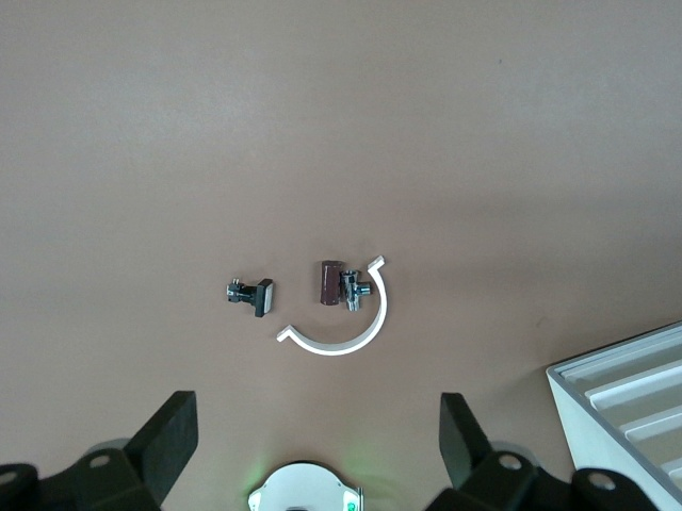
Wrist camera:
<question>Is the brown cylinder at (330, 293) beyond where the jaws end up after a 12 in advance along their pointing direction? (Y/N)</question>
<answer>Y</answer>
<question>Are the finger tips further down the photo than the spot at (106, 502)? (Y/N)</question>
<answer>N</answer>
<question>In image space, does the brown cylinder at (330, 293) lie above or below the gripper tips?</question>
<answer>above</answer>
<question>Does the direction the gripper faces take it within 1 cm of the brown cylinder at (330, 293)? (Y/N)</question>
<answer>N</answer>
